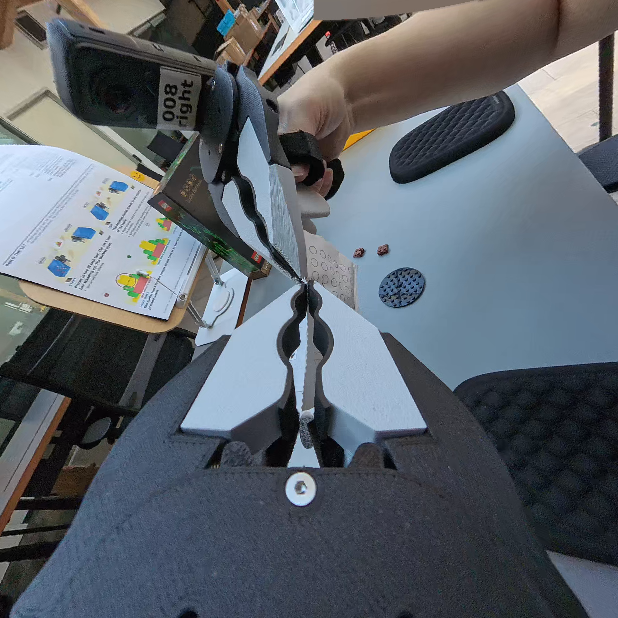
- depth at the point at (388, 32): 0.223 m.
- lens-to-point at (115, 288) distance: 0.452 m.
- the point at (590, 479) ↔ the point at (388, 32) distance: 0.380 m.
